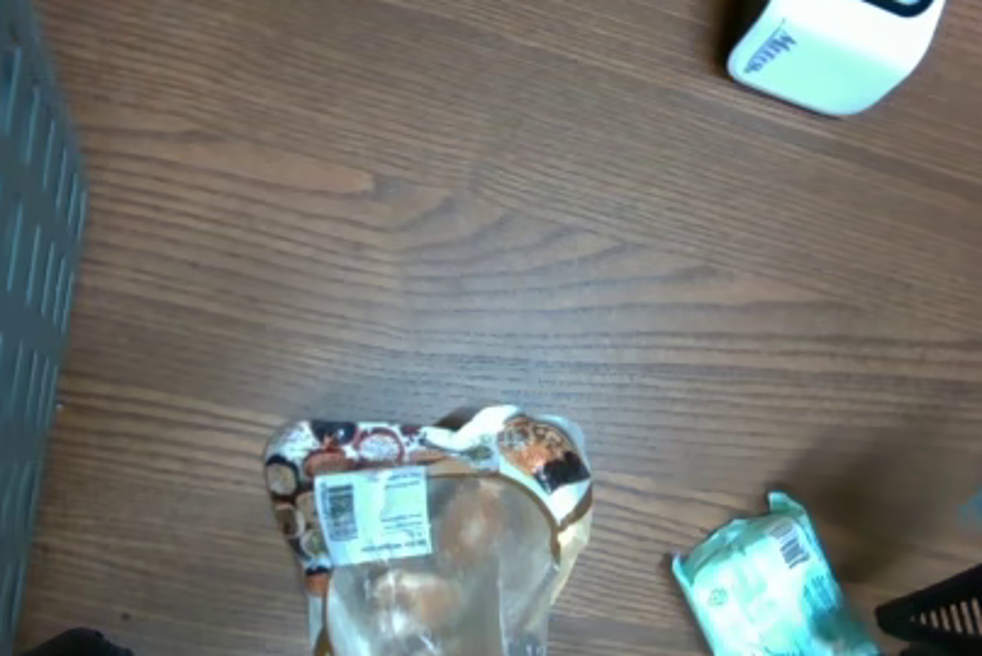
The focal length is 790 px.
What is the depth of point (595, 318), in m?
0.406
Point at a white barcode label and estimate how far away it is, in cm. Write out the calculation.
Position in the image: (371, 503)
Edge pixels: (320, 521), (426, 511)
Size in the image = √((426 - 320)² + (521 - 511)²) = 106 px
Real size ≈ 4.7 cm
Depth = focal length × real size / size in the image = 790 × 4.7 / 106 = 35.0 cm
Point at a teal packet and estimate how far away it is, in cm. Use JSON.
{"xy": [783, 630], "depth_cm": 38.9}
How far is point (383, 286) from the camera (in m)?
0.380
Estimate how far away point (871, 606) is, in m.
0.435
